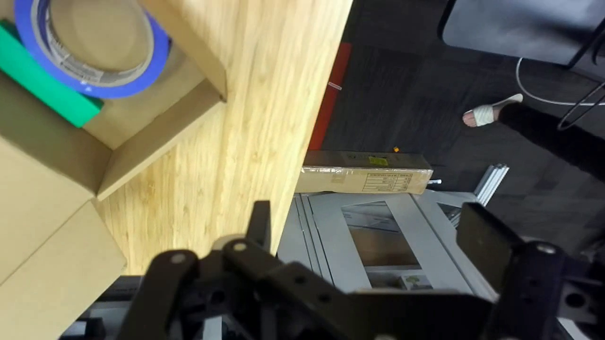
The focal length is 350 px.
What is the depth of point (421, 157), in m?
1.54
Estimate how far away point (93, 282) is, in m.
0.31
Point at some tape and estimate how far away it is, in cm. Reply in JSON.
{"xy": [101, 84], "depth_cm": 28.5}
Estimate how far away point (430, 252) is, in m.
1.29
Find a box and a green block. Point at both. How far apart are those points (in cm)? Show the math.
Box: pixel (339, 171), depth: about 140.7 cm
Green block: pixel (76, 106), depth: about 30.3 cm
Difference across the image: about 35.0 cm
Depth difference = 140.7 - 30.3 = 110.4 cm
Total distance = sqrt(difference across the image^2 + depth difference^2) = sqrt(35.0^2 + 110.4^2) = 115.8 cm
